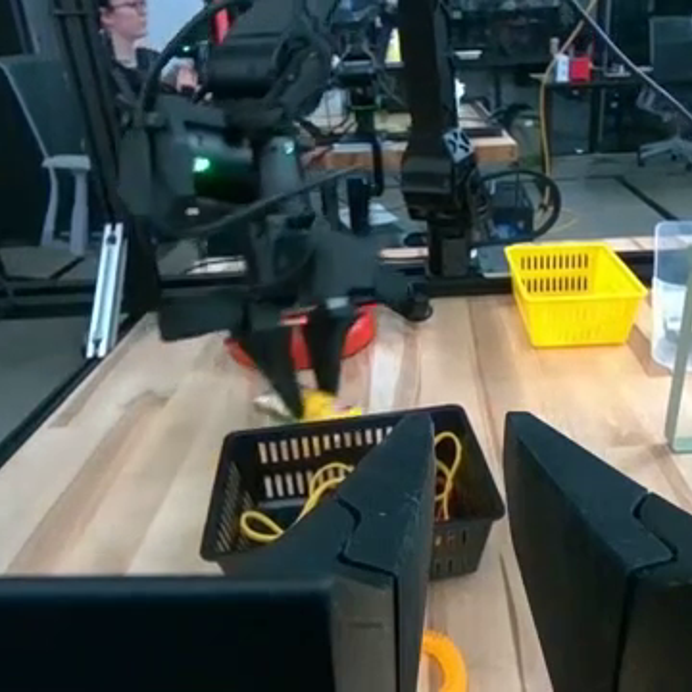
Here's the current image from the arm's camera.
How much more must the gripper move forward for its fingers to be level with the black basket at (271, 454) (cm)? Approximately 25.7 cm.
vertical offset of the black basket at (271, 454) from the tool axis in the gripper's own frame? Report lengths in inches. It's 6.1 in down.
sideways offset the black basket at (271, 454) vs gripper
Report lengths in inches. Approximately 4.2 in to the left.
